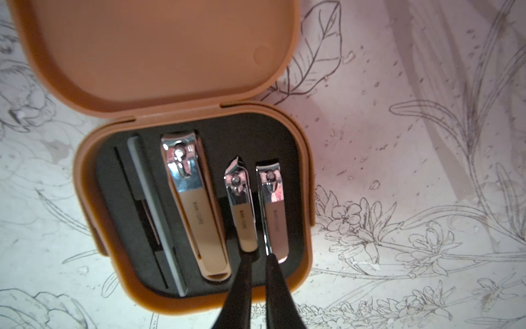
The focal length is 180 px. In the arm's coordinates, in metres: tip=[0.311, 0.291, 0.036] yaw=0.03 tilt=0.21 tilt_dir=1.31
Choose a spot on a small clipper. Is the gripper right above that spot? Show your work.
Small clipper: at (275, 211)
Going straight down, the gripper lands at: (258, 249)
Offset right in the picture ≈ 0.008 m
Offset up in the picture ≈ 0.025 m
Picture right, in the arm's axes = (cos(yaw), sin(yaw)) = (cos(0.03), sin(0.03)) = (1.000, 0.030)
Picture up, in the arm's axes = (-sin(yaw), cos(yaw)) = (-0.030, 1.000)
Move = offset right × picture right + offset up × picture up = 0.008 × (1.000, 0.030) + 0.025 × (-0.030, 1.000) = (0.007, 0.025) m
Goal = tip + move = (0.311, 0.291) + (0.007, 0.025) = (0.318, 0.316) m
Distance to move = √(0.007² + 0.025²) = 0.026 m
Lined up (within 0.02 m)? 0.026 ≥ 0.02, so no
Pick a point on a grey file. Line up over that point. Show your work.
Grey file: at (150, 204)
Going straight down, the gripper lands at: (258, 249)
Offset right in the picture ≈ -0.054 m
Offset up in the picture ≈ 0.030 m
Picture right, in the arm's axes = (cos(yaw), sin(yaw)) = (cos(0.03), sin(0.03)) = (1.000, 0.030)
Picture up, in the arm's axes = (-sin(yaw), cos(yaw)) = (-0.030, 1.000)
Move = offset right × picture right + offset up × picture up = -0.054 × (1.000, 0.030) + 0.030 × (-0.030, 1.000) = (-0.055, 0.028) m
Goal = tip + move = (0.311, 0.291) + (-0.055, 0.028) = (0.256, 0.319) m
Distance to move = √((-0.055)² + 0.028²) = 0.062 m
Lined up already (within 0.02 m)? 0.062 ≥ 0.02, so no
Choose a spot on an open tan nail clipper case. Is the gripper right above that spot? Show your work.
Open tan nail clipper case: at (85, 185)
Going straight down, the gripper lands at: (258, 249)
Offset right in the picture ≈ -0.080 m
Offset up in the picture ≈ 0.041 m
Picture right, in the arm's axes = (cos(yaw), sin(yaw)) = (cos(0.03), sin(0.03)) = (1.000, 0.030)
Picture up, in the arm's axes = (-sin(yaw), cos(yaw)) = (-0.030, 1.000)
Move = offset right × picture right + offset up × picture up = -0.080 × (1.000, 0.030) + 0.041 × (-0.030, 1.000) = (-0.081, 0.039) m
Goal = tip + move = (0.311, 0.291) + (-0.081, 0.039) = (0.230, 0.330) m
Distance to move = √((-0.081)² + 0.039²) = 0.090 m
Lined up (within 0.02 m)? 0.090 ≥ 0.02, so no
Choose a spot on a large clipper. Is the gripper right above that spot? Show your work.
Large clipper: at (193, 204)
Going straight down, the gripper lands at: (258, 249)
Offset right in the picture ≈ -0.032 m
Offset up in the picture ≈ 0.031 m
Picture right, in the arm's axes = (cos(yaw), sin(yaw)) = (cos(0.03), sin(0.03)) = (1.000, 0.030)
Picture up, in the arm's axes = (-sin(yaw), cos(yaw)) = (-0.030, 1.000)
Move = offset right × picture right + offset up × picture up = -0.032 × (1.000, 0.030) + 0.031 × (-0.030, 1.000) = (-0.033, 0.030) m
Goal = tip + move = (0.311, 0.291) + (-0.033, 0.030) = (0.278, 0.321) m
Distance to move = √((-0.033)² + 0.030²) = 0.045 m
Lined up (within 0.02 m)? 0.045 ≥ 0.02, so no
